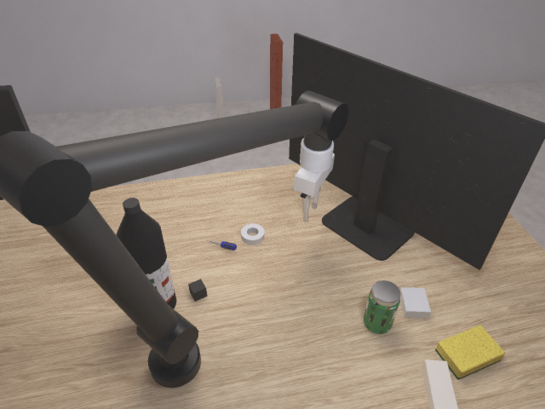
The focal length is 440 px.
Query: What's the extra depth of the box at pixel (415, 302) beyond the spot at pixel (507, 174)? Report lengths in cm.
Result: 14.7 centimetres
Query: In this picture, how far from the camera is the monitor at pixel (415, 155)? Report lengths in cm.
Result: 99.3 centimetres
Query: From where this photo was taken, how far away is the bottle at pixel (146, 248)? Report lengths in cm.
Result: 84.9 centimetres
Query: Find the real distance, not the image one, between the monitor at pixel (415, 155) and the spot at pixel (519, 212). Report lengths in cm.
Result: 153.9 centimetres
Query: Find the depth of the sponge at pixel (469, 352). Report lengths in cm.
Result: 90.2 centimetres
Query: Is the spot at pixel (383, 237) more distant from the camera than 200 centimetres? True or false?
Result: false
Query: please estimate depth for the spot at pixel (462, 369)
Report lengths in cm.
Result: 87.3 centimetres
